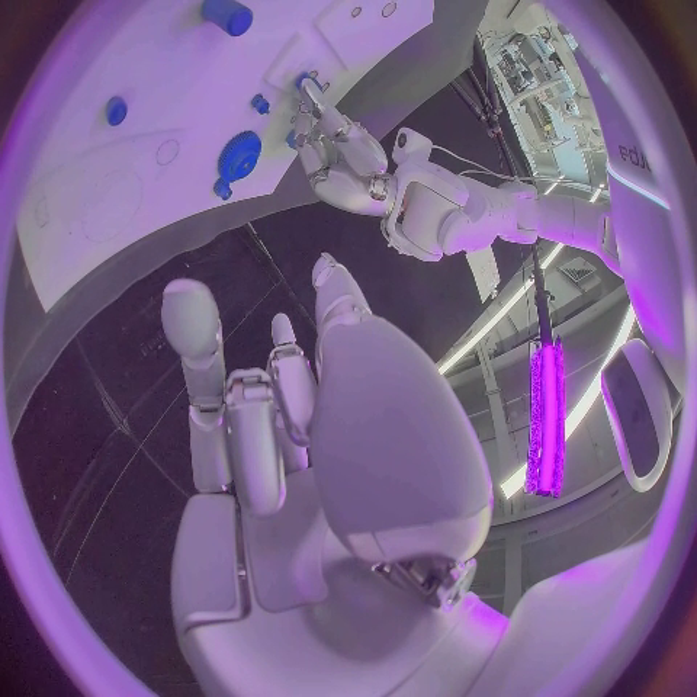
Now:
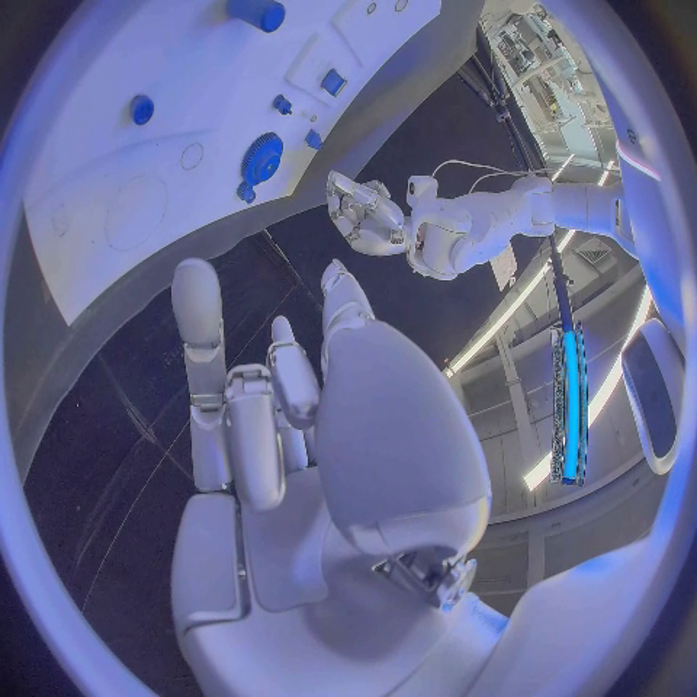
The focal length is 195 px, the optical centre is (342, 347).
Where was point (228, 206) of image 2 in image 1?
[205, 202]
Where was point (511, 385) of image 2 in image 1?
[491, 395]
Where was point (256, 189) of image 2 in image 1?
[232, 186]
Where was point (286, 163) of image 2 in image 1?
[265, 162]
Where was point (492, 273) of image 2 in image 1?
[475, 284]
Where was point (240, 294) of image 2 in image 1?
[221, 287]
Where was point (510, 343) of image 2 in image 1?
[491, 354]
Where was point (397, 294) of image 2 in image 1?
[378, 298]
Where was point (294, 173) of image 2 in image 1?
[274, 171]
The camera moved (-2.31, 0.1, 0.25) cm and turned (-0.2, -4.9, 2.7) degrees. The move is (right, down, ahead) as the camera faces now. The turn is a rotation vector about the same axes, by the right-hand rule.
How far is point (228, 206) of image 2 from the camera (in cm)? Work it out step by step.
In image 1: (205, 202)
Lens distortion: too large to triangulate
Depth by eye ≈ 21.7 cm
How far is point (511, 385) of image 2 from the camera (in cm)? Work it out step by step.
In image 1: (491, 395)
Lens distortion: too large to triangulate
Depth by eye ≈ 187.8 cm
